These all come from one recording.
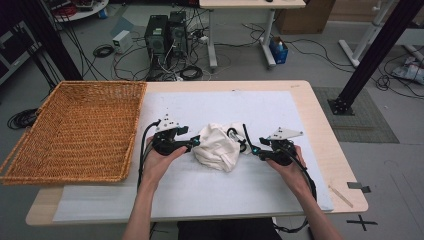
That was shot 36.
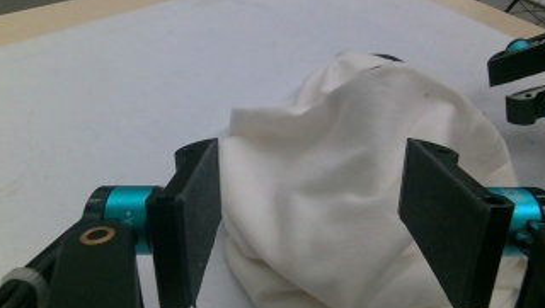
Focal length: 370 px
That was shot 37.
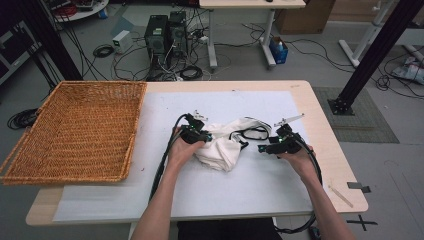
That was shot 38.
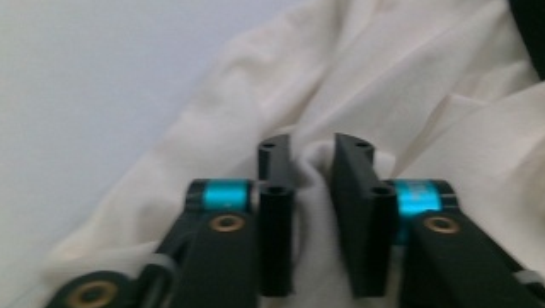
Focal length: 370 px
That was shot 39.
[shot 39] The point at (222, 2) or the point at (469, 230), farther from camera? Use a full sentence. Of the point at (222, 2) and the point at (469, 230), the more remote from the camera is the point at (222, 2).
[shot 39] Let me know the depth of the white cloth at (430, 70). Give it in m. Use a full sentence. The white cloth at (430, 70) has a depth from the camera of 0.151 m.
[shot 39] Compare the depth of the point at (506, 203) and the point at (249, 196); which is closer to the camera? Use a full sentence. Of the point at (249, 196) and the point at (506, 203), the one nearer the lens is the point at (249, 196).
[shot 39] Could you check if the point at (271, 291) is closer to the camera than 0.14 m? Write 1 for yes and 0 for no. 1
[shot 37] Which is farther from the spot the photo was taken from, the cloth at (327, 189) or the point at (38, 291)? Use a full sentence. Of the two, the cloth at (327, 189) and the point at (38, 291), the farther is the cloth at (327, 189).
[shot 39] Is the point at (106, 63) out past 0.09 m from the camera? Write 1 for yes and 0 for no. 1
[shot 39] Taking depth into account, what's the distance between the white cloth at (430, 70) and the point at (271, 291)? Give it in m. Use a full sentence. The segment joining the white cloth at (430, 70) and the point at (271, 291) has a length of 0.113 m.
